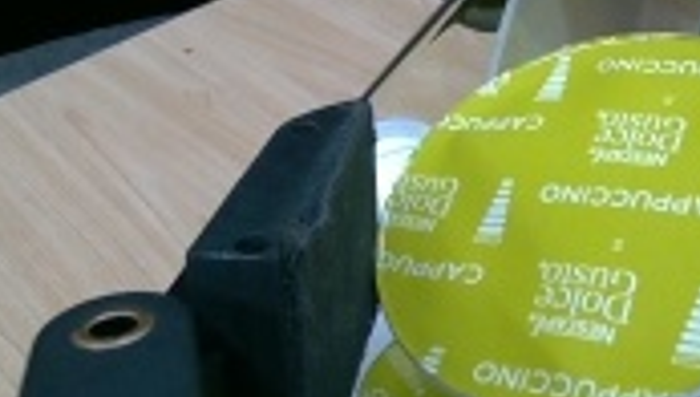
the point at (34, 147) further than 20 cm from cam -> yes
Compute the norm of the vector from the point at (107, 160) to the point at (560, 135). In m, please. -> Around 0.407 m.
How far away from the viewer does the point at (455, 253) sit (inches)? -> About 3.8 in.
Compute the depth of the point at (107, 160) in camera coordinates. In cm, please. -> Maybe 48.0 cm.
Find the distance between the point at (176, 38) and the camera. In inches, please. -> About 21.9 in from the camera.
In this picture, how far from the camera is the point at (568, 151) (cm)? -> I'd say 9.8 cm.
